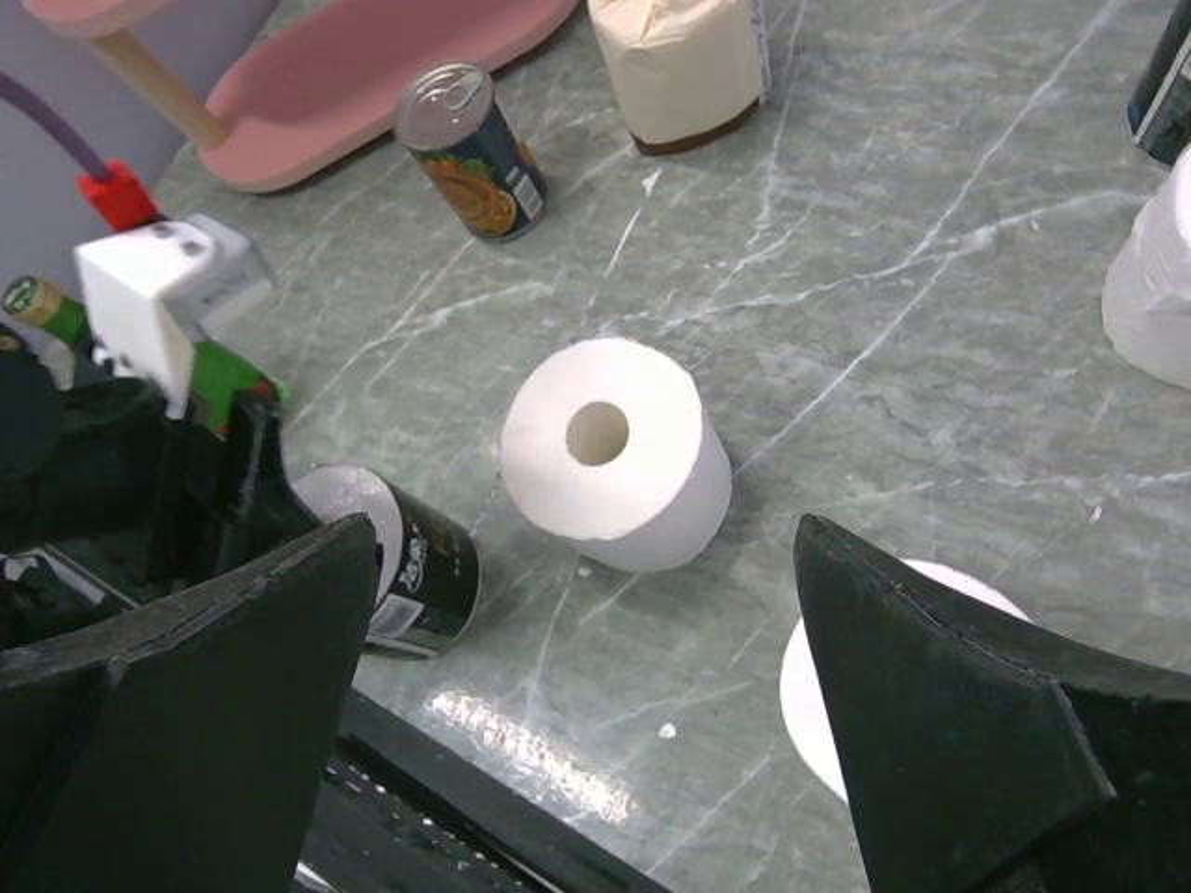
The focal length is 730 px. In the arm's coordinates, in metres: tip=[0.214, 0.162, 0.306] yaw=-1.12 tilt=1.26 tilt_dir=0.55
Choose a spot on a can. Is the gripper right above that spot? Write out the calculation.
Can: at (453, 129)
Spot straight below the gripper: (760, 657)
Gap right in the image ~ -0.162 m
Gap up in the image ~ 0.326 m
Image right, in the arm's axes = (cos(yaw), sin(yaw)) = (cos(-1.12), sin(-1.12)) = (0.436, -0.900)
Image up, in the arm's axes = (-sin(yaw), cos(yaw)) = (0.900, 0.436)
Move = gap right * image right + gap up * image up = -0.162 * (0.436, -0.900) + 0.326 * (0.900, 0.436) = (0.223, 0.288) m
New position = tip + move = (0.214, 0.162) + (0.223, 0.288) = (0.437, 0.450) m
Distance to move = sqrt(0.223**2 + 0.288**2) = 0.364 m
Lined up (within 0.02 m)? 0.364 >= 0.02, so no
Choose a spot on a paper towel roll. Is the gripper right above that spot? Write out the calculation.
Paper towel roll: at (615, 460)
Spot straight below the gripper: (760, 657)
Gap right in the image ~ -0.054 m
Gap up in the image ~ 0.090 m
Image right, in the arm's axes = (cos(yaw), sin(yaw)) = (cos(-1.12), sin(-1.12)) = (0.436, -0.900)
Image up, in the arm's axes = (-sin(yaw), cos(yaw)) = (0.900, 0.436)
Move = gap right * image right + gap up * image up = -0.054 * (0.436, -0.900) + 0.090 * (0.900, 0.436) = (0.057, 0.088) m
New position = tip + move = (0.214, 0.162) + (0.057, 0.088) = (0.271, 0.250) m
Distance to move = sqrt(0.057**2 + 0.088**2) = 0.105 m
Lined up (within 0.02 m)? 0.105 >= 0.02, so no
